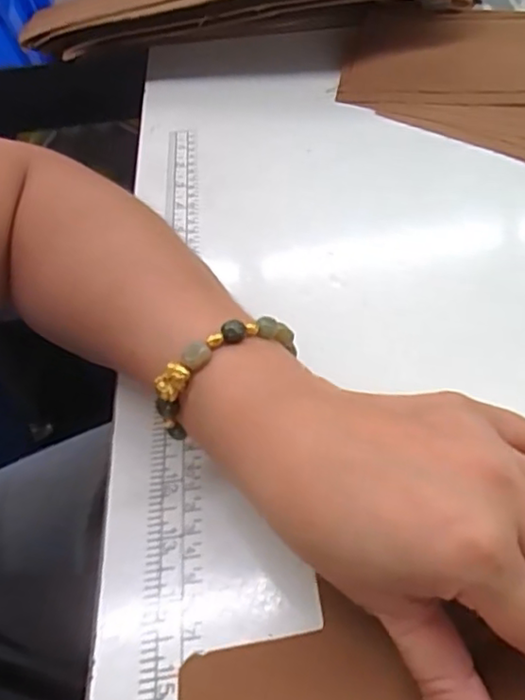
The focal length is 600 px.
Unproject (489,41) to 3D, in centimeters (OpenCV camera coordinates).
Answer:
(19.9, -27.1, 48.6)

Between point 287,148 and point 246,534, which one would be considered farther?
point 287,148

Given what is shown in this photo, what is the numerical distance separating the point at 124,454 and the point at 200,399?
0.071 meters

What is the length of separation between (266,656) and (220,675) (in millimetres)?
18

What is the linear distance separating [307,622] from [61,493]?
0.818ft

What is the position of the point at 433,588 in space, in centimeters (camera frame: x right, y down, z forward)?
(5.5, 7.4, 20.1)

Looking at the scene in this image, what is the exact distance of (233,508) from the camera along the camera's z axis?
278 millimetres

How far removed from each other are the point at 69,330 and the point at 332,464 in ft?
0.503

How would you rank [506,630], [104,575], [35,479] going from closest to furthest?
[506,630] → [104,575] → [35,479]

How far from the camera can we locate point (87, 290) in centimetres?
28.4

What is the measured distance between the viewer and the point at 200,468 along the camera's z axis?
292mm

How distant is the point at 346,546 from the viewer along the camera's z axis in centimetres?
20.9

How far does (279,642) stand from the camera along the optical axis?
24.3 centimetres

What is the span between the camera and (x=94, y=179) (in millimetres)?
334

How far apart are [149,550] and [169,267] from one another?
12.5cm

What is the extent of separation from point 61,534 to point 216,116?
32.8 centimetres

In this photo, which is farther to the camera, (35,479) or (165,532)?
(35,479)

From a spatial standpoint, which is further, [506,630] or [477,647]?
[477,647]

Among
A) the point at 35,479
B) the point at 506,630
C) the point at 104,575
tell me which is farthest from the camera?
the point at 35,479

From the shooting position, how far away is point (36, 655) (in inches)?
15.19

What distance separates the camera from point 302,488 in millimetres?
216

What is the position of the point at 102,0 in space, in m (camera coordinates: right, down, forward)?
(-0.145, -0.319, 0.523)

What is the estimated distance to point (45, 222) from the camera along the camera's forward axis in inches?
11.77
